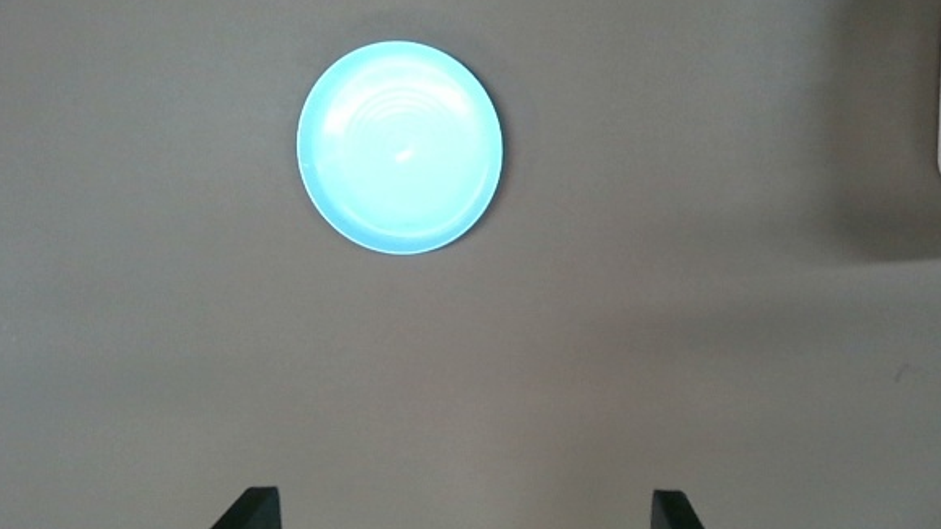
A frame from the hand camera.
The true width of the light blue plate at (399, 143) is 0.18 metres.
